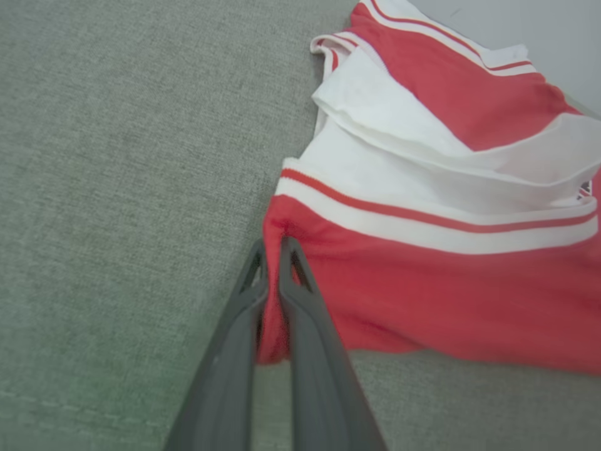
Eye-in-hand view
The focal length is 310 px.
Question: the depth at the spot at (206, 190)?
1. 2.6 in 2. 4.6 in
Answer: 2

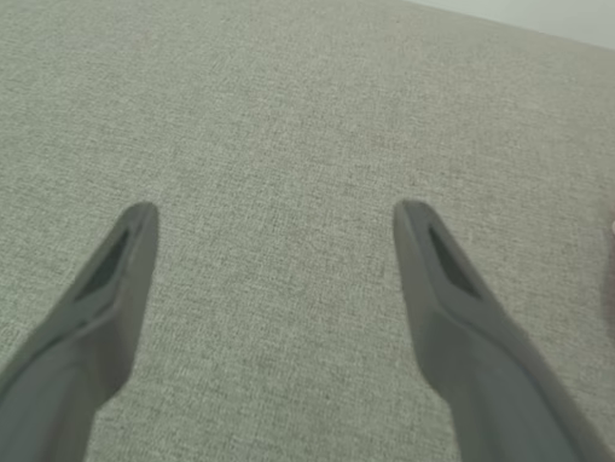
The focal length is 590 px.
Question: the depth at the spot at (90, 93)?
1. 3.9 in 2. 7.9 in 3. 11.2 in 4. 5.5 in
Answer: 3

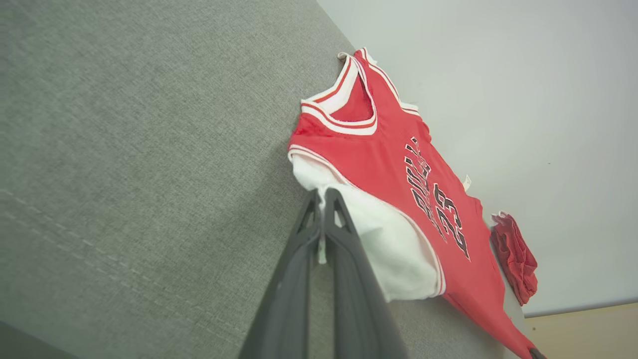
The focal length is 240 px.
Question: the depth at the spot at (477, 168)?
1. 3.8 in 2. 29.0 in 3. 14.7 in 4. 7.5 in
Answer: 2

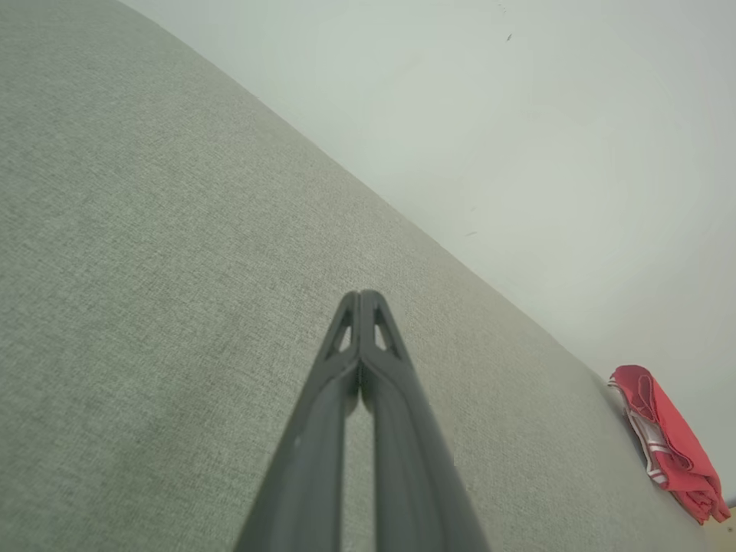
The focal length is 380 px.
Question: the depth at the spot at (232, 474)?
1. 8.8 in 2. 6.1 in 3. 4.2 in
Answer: 2

